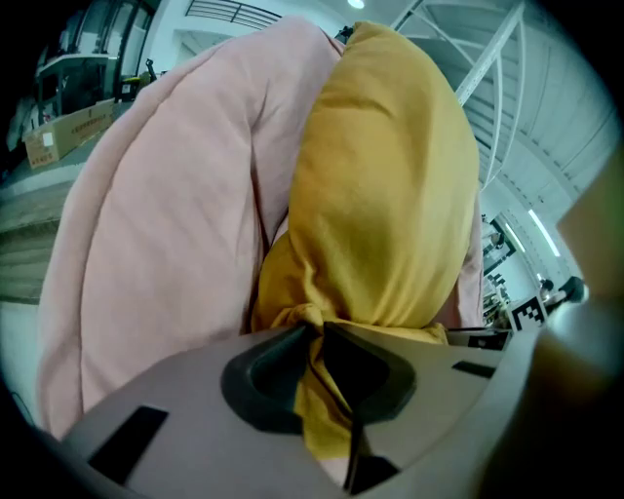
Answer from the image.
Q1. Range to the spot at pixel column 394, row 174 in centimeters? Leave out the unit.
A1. 9.6

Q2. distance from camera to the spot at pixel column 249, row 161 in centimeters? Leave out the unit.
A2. 10.7

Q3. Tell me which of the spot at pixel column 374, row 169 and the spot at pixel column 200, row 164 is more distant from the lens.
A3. spot at pixel column 374, row 169

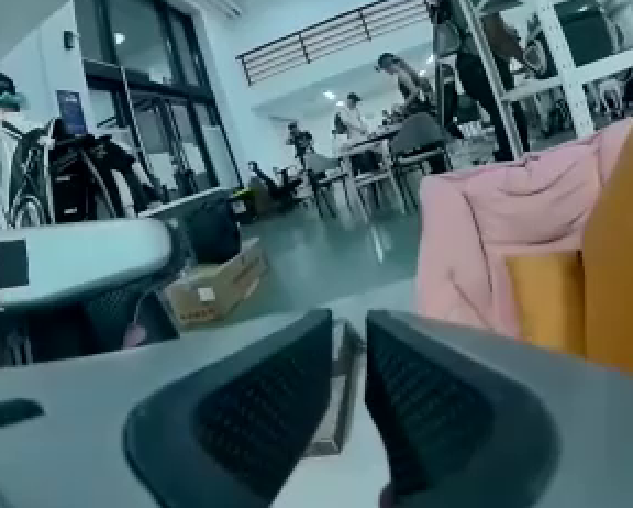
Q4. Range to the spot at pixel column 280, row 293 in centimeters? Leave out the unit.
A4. 220.5

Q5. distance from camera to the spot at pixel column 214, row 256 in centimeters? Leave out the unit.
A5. 241.6

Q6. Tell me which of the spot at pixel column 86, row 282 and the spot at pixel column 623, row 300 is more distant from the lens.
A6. spot at pixel column 623, row 300

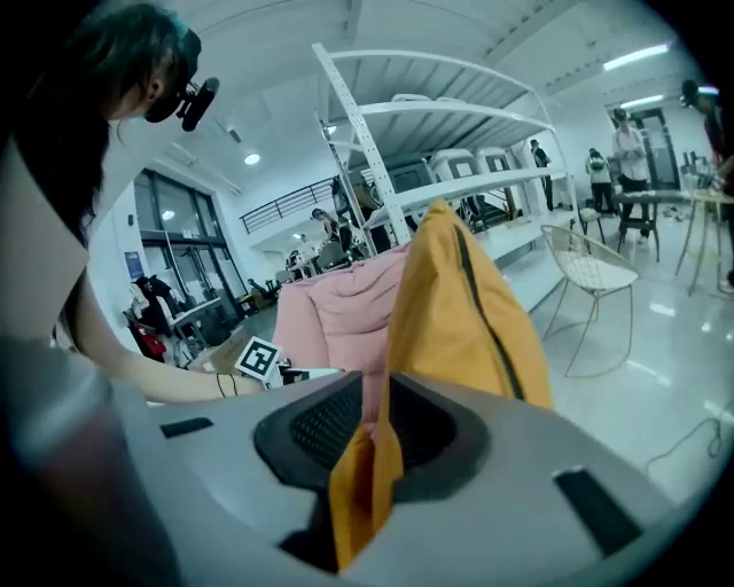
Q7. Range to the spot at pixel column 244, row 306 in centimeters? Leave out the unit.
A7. 442.3

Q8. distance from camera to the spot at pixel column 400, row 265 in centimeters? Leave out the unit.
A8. 53.8

